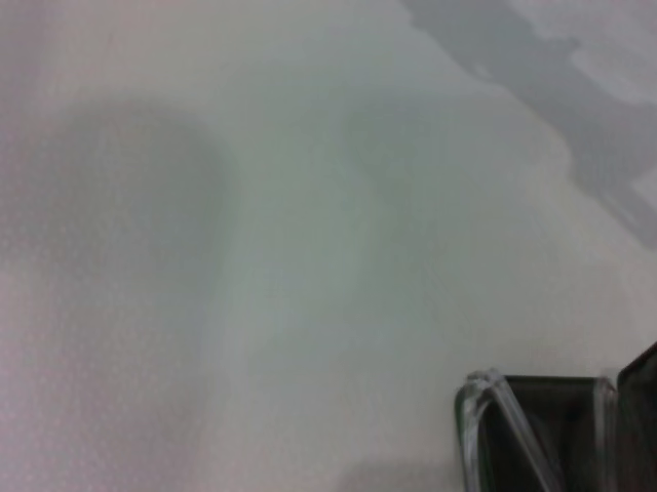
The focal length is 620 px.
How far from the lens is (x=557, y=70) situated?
0.366 metres

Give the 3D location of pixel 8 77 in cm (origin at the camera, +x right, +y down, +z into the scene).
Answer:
(-13.9, -7.3, 26.6)

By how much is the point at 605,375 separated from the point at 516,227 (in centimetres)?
7.7

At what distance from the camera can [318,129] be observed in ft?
0.973

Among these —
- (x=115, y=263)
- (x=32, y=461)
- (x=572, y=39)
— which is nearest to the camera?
(x=32, y=461)

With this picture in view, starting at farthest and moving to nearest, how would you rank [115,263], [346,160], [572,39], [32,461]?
1. [572,39]
2. [346,160]
3. [115,263]
4. [32,461]

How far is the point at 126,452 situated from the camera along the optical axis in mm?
205

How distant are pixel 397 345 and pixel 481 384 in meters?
0.035

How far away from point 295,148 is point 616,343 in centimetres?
16.7

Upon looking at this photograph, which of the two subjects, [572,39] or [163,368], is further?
[572,39]

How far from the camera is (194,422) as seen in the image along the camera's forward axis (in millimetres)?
215

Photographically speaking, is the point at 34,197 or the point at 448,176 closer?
the point at 34,197

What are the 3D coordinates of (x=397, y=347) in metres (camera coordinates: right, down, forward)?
(0.025, 0.040, 0.248)

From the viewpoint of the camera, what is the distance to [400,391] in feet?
0.783

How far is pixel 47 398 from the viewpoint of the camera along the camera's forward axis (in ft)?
0.681

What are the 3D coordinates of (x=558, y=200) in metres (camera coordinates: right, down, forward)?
(0.112, -0.024, 0.313)

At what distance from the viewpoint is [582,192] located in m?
0.320

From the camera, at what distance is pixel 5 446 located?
0.198 m

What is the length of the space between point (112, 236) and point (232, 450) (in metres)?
0.095

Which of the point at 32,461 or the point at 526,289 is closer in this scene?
the point at 32,461

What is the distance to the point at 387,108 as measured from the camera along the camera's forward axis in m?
0.315

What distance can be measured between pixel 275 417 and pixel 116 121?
0.145 m

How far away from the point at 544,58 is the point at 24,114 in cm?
28.0
